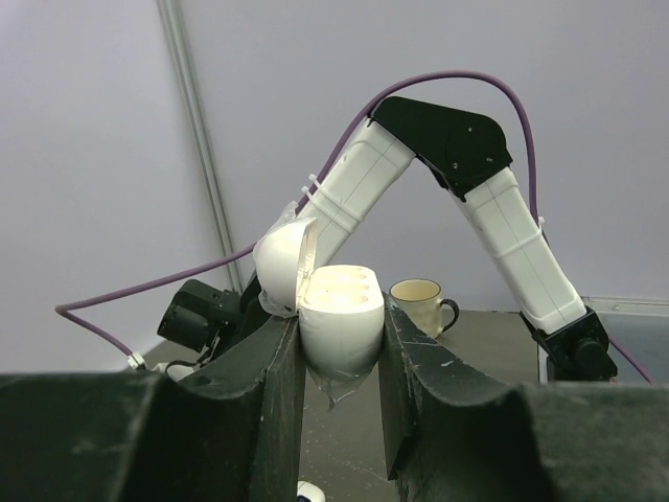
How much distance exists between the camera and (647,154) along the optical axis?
0.663m

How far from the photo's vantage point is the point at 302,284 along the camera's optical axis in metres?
0.121

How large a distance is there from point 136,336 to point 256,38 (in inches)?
25.93

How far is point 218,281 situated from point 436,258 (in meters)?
0.557

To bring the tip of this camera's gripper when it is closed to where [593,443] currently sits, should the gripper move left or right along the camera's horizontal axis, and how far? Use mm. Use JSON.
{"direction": "right", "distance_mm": 19}

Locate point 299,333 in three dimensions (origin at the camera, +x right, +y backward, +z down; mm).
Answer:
(-12, -118, 23)

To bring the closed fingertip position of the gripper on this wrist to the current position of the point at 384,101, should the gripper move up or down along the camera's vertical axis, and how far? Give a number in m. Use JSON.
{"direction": "up", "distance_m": 0.153}

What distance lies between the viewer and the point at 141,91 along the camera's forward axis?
2.719 feet

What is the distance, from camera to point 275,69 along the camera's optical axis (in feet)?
2.800

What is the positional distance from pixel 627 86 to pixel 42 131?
0.945 metres

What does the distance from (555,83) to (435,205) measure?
0.293 m

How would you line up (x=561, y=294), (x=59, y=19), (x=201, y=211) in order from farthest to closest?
(x=201, y=211)
(x=59, y=19)
(x=561, y=294)

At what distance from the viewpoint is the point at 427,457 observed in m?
0.076

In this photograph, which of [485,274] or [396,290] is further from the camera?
[485,274]

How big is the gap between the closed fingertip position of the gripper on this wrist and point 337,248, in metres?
0.270

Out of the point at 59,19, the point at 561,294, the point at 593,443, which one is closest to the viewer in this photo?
the point at 593,443

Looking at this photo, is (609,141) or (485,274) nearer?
(609,141)

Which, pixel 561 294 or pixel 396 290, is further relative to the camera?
pixel 396 290

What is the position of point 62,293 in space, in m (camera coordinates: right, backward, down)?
(-0.475, -0.691, 0.071)

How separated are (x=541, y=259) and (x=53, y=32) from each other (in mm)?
818

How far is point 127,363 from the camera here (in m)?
0.806

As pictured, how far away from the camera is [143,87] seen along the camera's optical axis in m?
0.834

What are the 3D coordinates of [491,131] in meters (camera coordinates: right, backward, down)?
(0.137, -0.365, -0.108)

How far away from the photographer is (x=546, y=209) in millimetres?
750

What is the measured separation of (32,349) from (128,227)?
0.270 m

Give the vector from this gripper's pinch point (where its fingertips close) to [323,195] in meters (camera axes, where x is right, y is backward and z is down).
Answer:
(-0.017, -0.252, -0.075)

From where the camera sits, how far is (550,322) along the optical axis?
0.441 metres
